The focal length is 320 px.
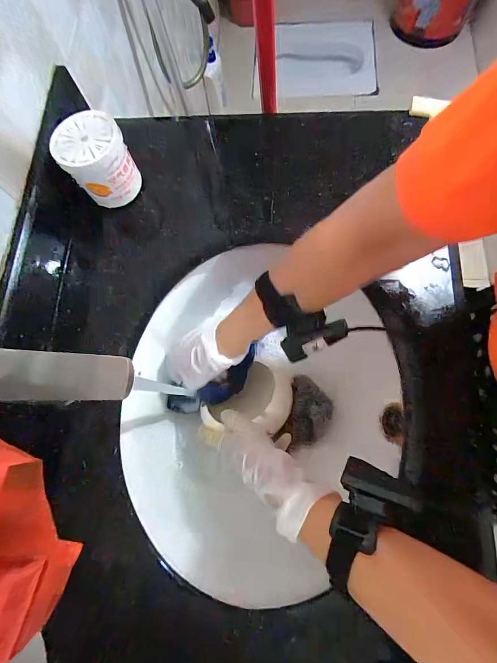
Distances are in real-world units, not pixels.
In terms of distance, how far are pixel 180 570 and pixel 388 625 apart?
0.680 feet

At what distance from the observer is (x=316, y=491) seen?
0.291m

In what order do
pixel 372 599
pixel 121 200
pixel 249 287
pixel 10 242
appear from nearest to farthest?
pixel 372 599 → pixel 10 242 → pixel 121 200 → pixel 249 287

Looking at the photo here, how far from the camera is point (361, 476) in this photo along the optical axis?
0.297m

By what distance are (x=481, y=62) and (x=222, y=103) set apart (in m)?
1.036

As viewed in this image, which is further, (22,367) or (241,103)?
(241,103)

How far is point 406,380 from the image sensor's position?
367 mm

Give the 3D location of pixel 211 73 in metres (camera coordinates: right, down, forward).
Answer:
(-0.129, -0.895, 1.095)

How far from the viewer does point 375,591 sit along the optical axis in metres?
0.232

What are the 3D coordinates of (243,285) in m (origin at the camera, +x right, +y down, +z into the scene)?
(-0.007, -0.070, 0.479)

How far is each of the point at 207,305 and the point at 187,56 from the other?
117.2 centimetres

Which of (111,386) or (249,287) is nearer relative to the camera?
(111,386)

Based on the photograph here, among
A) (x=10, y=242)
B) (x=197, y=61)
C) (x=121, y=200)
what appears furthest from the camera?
(x=197, y=61)

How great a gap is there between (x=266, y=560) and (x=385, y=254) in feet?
1.187

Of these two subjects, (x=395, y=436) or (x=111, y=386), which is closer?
(x=111, y=386)

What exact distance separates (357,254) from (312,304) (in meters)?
0.062

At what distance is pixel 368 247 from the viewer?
25.7 centimetres

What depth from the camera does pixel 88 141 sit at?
34.9 cm

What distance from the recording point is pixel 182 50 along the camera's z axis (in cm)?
111.9

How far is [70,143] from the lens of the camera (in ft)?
1.149

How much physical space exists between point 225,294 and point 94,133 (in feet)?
0.820

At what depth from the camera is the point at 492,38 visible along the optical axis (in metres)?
0.390

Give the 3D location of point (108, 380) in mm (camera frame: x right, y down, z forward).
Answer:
(-104, 36, 235)
